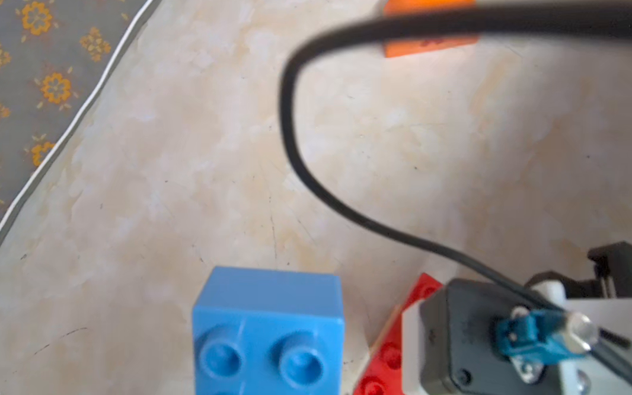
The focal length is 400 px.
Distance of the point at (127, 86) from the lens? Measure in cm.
32.9 cm
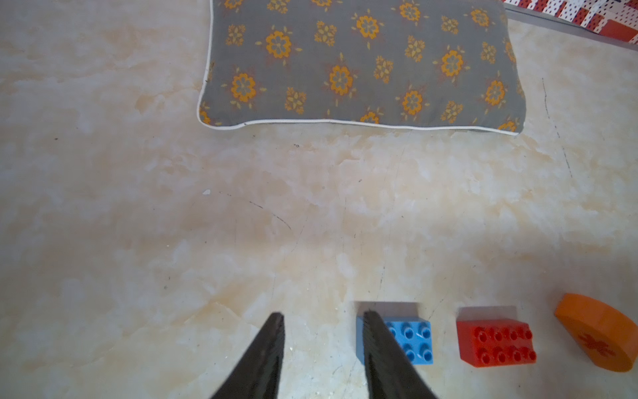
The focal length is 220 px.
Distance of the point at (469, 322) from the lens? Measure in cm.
22.0 cm
